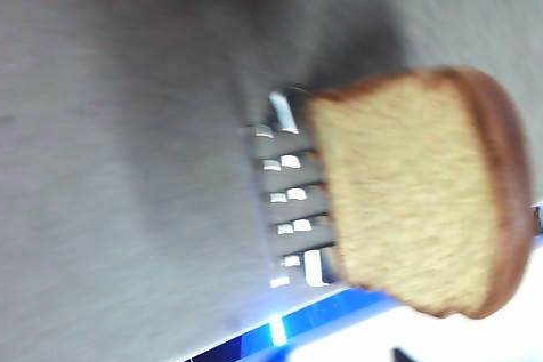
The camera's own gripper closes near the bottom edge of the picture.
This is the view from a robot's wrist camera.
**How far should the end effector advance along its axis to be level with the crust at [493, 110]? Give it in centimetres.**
Around 6.8 centimetres

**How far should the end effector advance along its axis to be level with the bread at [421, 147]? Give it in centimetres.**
Around 9.4 centimetres

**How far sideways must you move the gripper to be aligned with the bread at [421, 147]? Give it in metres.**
Right 0.032 metres

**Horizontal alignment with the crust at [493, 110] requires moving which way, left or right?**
Right

